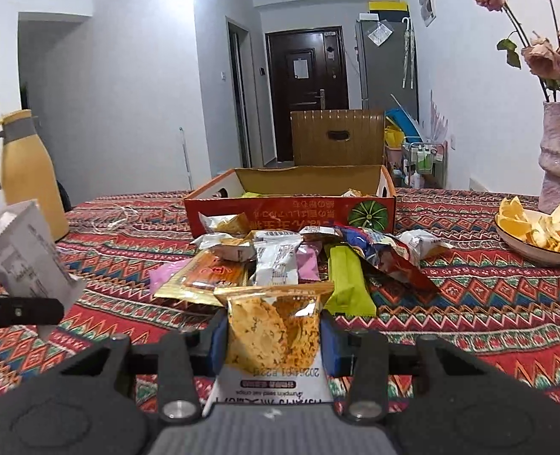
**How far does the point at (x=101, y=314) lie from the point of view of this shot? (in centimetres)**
32

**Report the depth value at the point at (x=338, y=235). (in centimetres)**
39

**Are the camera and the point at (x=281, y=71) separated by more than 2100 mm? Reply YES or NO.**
YES.

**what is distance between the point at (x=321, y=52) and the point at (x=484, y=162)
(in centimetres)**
379

